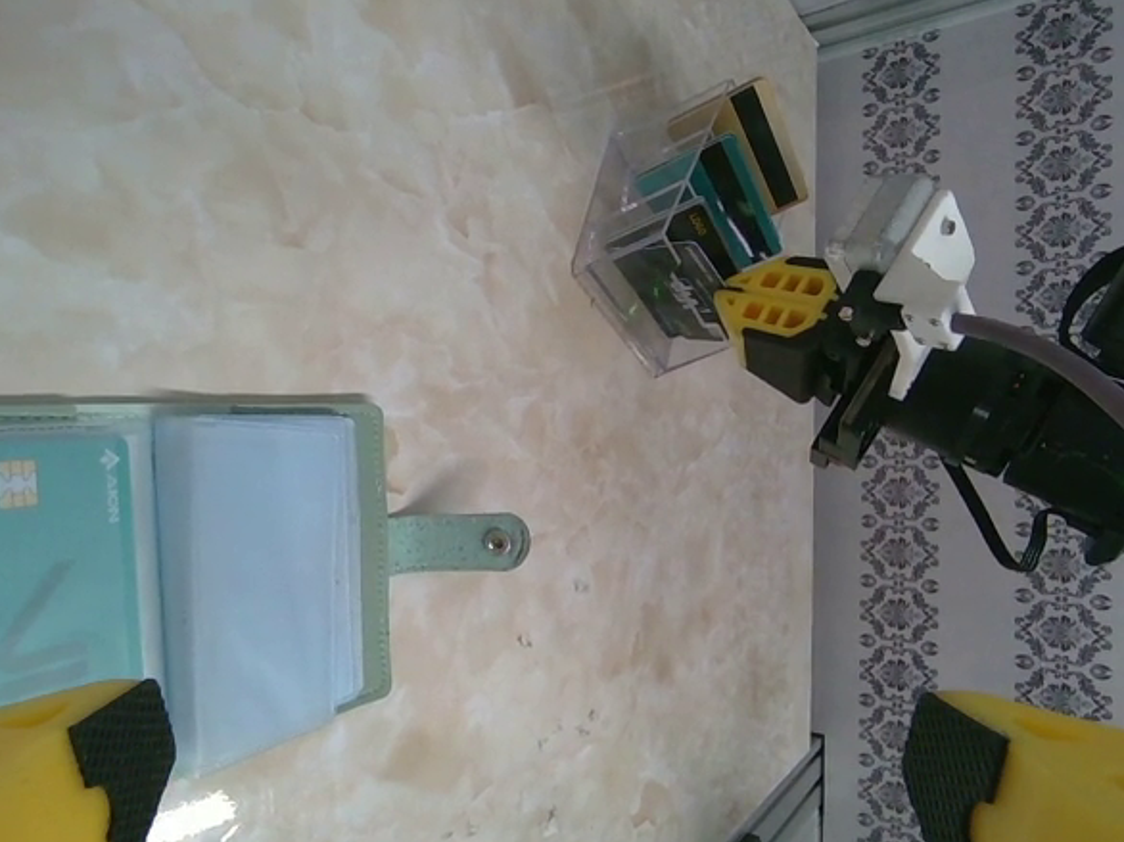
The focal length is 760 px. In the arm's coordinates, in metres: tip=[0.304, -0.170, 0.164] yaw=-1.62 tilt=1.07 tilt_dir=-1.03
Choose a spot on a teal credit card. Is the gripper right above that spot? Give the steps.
Teal credit card: pixel (35, 595)
Where the gripper would land: (24, 612)
Error right in the picture ≈ 0.002 m
Error up in the picture ≈ 0.004 m
Picture right, in the arm's axes = (cos(yaw), sin(yaw)) = (cos(-1.62), sin(-1.62)) = (-0.049, -0.999)
Picture up, in the arm's axes = (-sin(yaw), cos(yaw)) = (0.999, -0.049)
Move = error right · picture right + error up · picture up = 0.002 · (-0.049, -0.999) + 0.004 · (0.999, -0.049) = (0.004, -0.002) m
Goal = tip + move = (0.304, -0.170) + (0.004, -0.002) = (0.308, -0.172) m
Distance to move = √(0.004² + (-0.002)²) = 0.004 m
Lined up (within 0.02 m)? 0.004 < 0.02, so yes
